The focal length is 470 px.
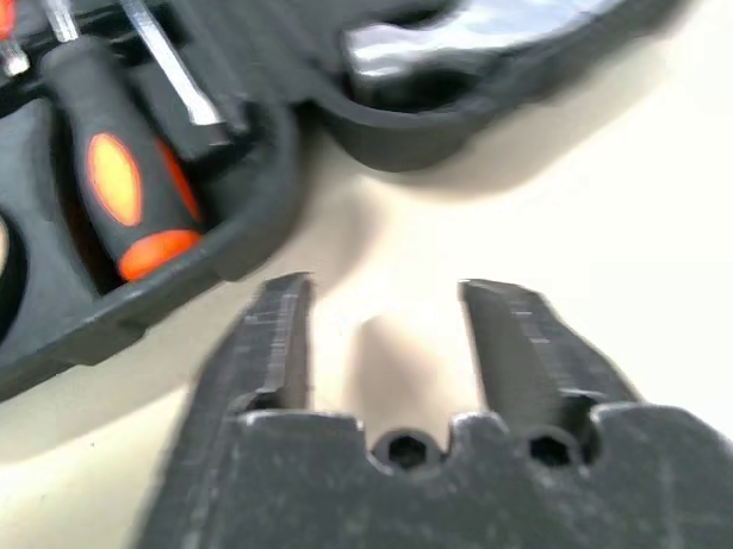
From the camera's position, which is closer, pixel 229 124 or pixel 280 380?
pixel 280 380

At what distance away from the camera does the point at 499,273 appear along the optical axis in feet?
0.413

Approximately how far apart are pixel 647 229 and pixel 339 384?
0.301ft

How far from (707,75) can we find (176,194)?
0.523 feet

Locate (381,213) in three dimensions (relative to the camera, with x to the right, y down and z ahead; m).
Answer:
(0.005, -0.018, 0.137)

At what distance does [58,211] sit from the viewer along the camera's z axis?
0.412 feet

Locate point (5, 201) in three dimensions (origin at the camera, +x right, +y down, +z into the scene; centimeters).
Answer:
(-10.1, -2.0, 12.9)

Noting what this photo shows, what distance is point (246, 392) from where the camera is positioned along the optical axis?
0.207 ft

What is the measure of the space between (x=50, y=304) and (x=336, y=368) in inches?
3.00

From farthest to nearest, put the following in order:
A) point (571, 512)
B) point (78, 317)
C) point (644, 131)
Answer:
point (644, 131) → point (78, 317) → point (571, 512)

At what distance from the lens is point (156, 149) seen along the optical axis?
131mm

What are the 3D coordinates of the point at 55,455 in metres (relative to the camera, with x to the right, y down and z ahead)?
(-0.082, 0.048, 0.121)

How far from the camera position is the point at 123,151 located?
12.6 cm

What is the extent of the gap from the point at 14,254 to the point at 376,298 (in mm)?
97

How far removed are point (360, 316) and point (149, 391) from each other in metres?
0.060

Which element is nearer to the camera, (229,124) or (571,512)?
(571,512)

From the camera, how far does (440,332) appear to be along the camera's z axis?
0.398 ft

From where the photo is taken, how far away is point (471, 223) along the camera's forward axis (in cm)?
13.3

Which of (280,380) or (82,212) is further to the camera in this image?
(82,212)

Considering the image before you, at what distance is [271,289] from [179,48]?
0.098 m

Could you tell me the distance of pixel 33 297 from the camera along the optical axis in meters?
0.121

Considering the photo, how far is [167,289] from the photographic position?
4.39 inches

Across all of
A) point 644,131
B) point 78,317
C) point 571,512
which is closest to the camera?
point 571,512
